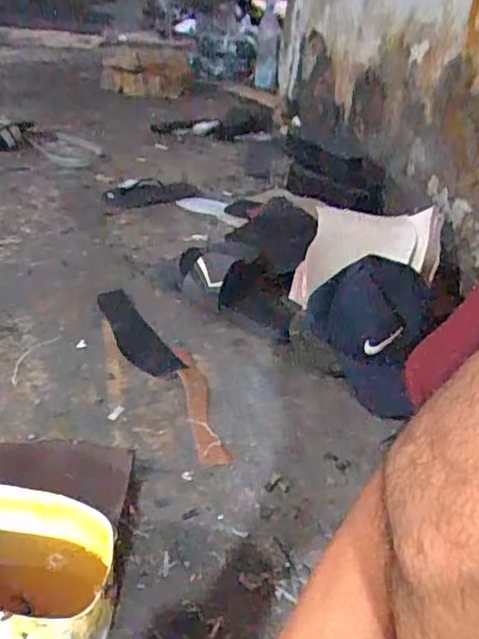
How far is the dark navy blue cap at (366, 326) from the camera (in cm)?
94.4
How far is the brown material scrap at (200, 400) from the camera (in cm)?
89.3
